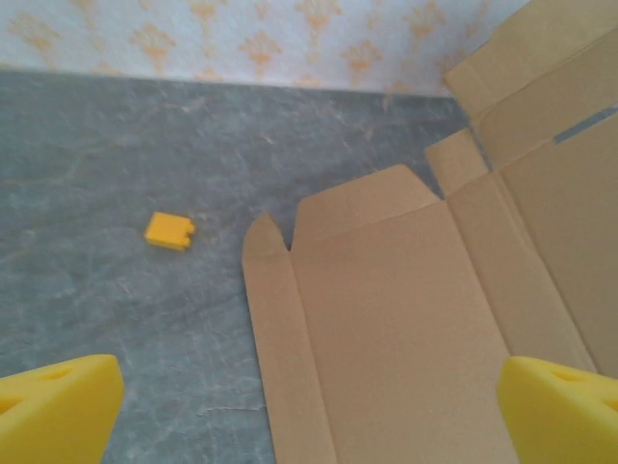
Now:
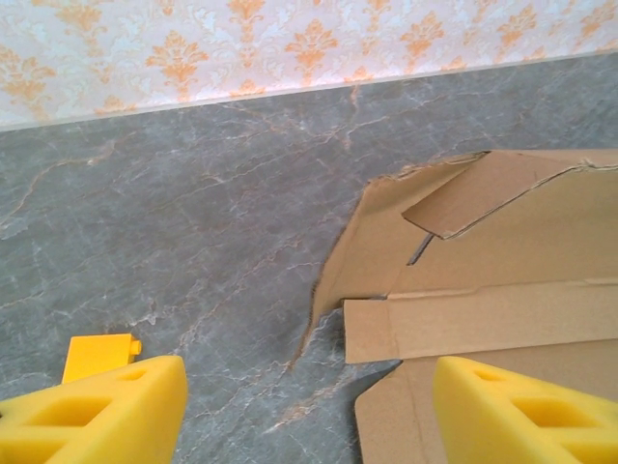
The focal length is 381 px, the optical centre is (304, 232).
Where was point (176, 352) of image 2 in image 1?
[214, 239]
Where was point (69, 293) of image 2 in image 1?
[156, 188]
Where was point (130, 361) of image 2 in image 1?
[185, 235]
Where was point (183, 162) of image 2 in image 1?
[247, 123]
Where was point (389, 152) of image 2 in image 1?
[399, 148]
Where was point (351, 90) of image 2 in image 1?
[385, 96]
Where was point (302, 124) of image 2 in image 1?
[339, 114]
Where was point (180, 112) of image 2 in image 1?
[252, 88]
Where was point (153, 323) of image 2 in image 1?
[204, 219]
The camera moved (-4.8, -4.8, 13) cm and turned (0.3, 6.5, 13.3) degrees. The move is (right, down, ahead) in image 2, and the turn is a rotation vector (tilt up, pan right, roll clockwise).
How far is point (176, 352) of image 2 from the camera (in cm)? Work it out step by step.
Match in image 1: (214, 239)
Lens distortion: small
Without the rotation = (214, 239) rotated by (-0.3, -6.5, -13.3) degrees = (172, 268)
Shift in y = 268 - 352 = -84 px
Pixels from centre = 268 - 232 = 36 px
Depth = (focal length * move down - pixels from centre * move ahead) / shift = (381 * (-4.8) - 36 * 13) / (-84) = (-1828.8 - 468) / (-84) = -2296.8 / (-84) = 27.3 cm
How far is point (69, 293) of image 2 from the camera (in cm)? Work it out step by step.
Match in image 1: (156, 188)
Lens distortion: small
Without the rotation = (156, 188) rotated by (-0.3, -6.5, -13.3) degrees = (98, 230)
Shift in y = 230 - 293 = -63 px
Pixels from centre = 230 - 232 = -2 px
Depth = (focal length * move down - pixels from centre * move ahead) / shift = (381 * (-4.8) - (-2) * 13) / (-63) = (-1828.8 - (-26)) / (-63) = -1802.8 / (-63) = 28.6 cm
